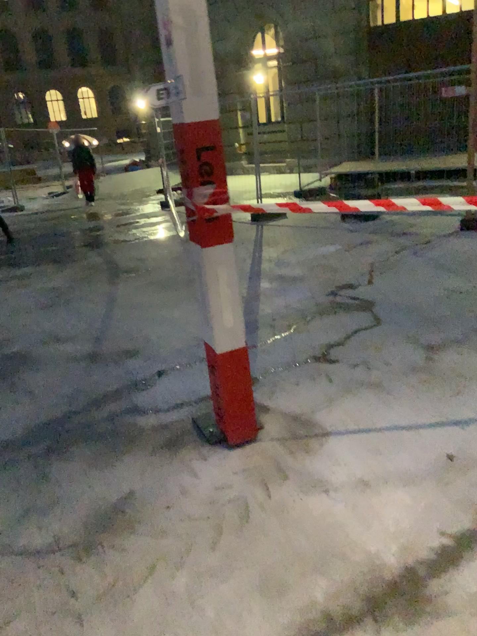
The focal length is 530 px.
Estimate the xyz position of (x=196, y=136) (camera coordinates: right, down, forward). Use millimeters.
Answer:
(-168, -715, 2164)

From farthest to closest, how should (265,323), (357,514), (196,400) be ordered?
(265,323)
(196,400)
(357,514)

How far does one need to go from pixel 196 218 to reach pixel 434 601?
1664mm

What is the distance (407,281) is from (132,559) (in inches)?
149

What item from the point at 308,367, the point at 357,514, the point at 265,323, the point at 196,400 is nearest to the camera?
the point at 357,514

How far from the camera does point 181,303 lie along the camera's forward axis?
4809mm

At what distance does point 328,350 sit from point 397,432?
1.11 meters

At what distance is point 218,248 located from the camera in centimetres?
224

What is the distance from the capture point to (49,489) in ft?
7.91

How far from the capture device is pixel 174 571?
190cm

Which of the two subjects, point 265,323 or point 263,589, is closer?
point 263,589

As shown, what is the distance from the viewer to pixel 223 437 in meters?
2.64

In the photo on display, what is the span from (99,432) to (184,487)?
0.72 meters

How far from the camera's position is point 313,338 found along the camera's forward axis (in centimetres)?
390

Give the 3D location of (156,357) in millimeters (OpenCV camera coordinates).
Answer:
(-575, 332, 3758)

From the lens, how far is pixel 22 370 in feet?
12.2

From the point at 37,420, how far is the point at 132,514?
3.65ft

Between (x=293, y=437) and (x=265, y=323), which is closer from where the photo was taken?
(x=293, y=437)

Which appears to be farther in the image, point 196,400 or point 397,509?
point 196,400

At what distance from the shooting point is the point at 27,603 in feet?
5.96

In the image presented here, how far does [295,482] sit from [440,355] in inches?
62.5

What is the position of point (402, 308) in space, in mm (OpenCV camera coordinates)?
(1350, -24, 4320)

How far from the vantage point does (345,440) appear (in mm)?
2602
